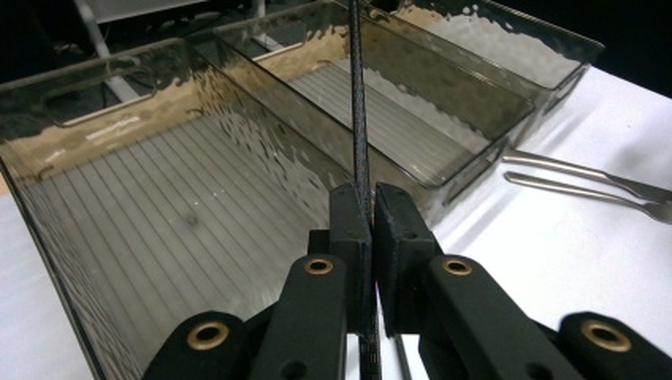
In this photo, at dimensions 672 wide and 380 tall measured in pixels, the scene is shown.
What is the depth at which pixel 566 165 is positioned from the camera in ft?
1.152

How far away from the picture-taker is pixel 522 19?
42.5 cm

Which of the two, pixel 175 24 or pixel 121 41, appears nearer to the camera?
pixel 121 41

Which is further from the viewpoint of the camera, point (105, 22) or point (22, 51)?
point (105, 22)

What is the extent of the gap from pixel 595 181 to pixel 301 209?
11.73 inches

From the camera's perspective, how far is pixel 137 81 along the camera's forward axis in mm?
298

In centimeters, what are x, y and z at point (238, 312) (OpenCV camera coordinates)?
(-6.5, 8.1, 22.7)

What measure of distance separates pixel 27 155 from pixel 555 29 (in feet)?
1.800

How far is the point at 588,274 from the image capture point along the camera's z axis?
274 mm

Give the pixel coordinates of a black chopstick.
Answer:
[358, 119]

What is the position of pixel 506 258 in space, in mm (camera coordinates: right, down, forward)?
(137, 55, 276)

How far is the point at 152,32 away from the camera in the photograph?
5.827ft

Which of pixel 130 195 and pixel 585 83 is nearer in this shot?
pixel 130 195

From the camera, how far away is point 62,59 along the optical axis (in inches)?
59.04

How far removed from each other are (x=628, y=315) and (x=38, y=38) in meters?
1.504

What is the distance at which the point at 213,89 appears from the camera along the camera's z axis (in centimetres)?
30.7

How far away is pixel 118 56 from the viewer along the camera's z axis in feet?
0.913

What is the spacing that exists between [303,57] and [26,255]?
325mm
